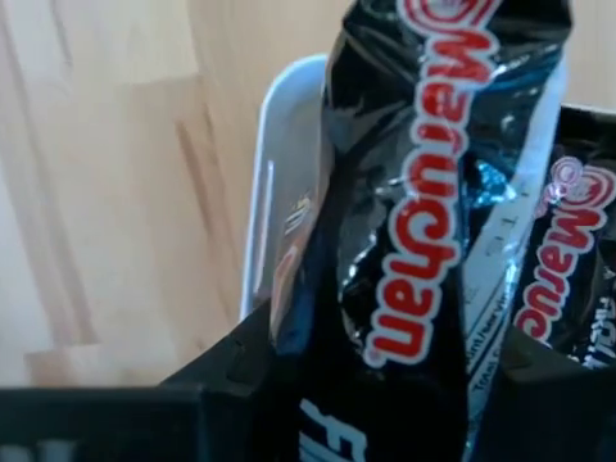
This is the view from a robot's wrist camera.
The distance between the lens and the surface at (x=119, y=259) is 23.8 cm.
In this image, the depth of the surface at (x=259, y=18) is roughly 21.2 cm.
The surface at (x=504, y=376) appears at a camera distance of 6.0 cm.
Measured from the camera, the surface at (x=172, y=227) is 23.4 cm away.
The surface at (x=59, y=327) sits 24.7 cm from the camera.
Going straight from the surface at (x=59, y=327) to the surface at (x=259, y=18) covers 20.8 cm.
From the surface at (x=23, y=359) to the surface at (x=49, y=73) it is 16.7 cm.
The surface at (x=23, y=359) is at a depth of 25.1 cm.
